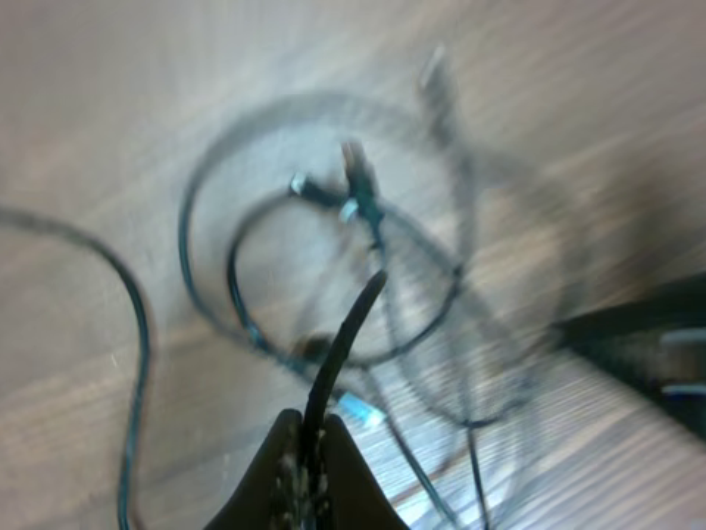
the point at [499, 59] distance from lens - 0.299 metres
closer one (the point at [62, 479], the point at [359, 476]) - The point at [359, 476]
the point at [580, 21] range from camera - 0.307 metres
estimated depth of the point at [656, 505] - 0.329 metres
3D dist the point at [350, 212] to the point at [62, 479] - 0.230 metres
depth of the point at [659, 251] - 0.322 metres
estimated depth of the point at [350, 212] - 0.287 metres
